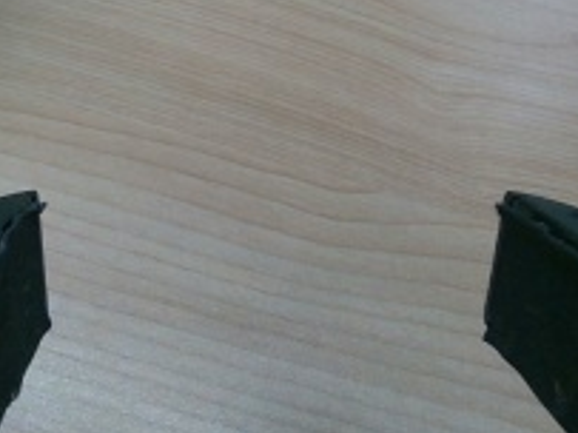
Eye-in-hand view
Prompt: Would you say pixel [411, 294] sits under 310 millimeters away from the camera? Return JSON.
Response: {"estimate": true}

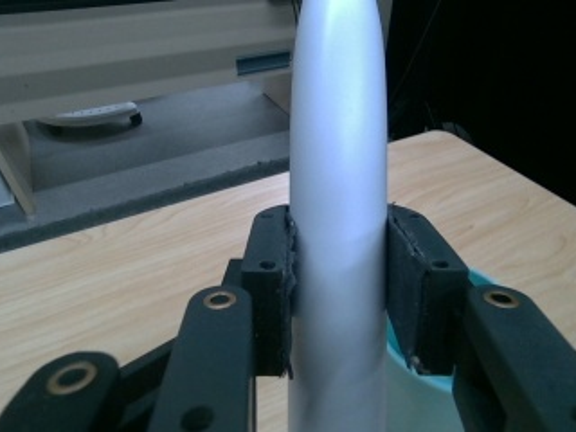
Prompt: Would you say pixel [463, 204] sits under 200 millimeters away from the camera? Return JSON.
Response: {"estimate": false}

